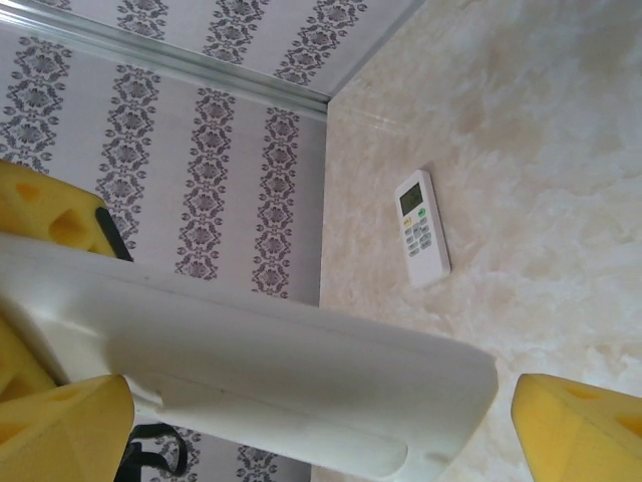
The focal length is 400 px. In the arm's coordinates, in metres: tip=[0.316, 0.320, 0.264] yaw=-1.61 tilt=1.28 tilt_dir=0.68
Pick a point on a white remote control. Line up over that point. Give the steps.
White remote control: pixel (422, 233)
Going straight down, the gripper lands at: (323, 394)
Error right in the picture ≈ -0.228 m, ignoring height (the point only appears right of the landing spot because of the viewpoint)
Error up in the picture ≈ 0.162 m
Picture right, in the arm's axes = (cos(yaw), sin(yaw)) = (cos(-1.61), sin(-1.61)) = (-0.039, -0.999)
Picture up, in the arm's axes = (-sin(yaw), cos(yaw)) = (0.999, -0.039)
Move = error right × picture right + error up × picture up = -0.228 × (-0.039, -0.999) + 0.162 × (0.999, -0.039) = (0.171, 0.221) m
Target = tip + move = (0.316, 0.320) + (0.171, 0.221) = (0.487, 0.541) m
Length of the move = √(0.171² + 0.221²) = 0.279 m
Lined up before the move (within 0.02 m)? 0.279 ≥ 0.02, so no
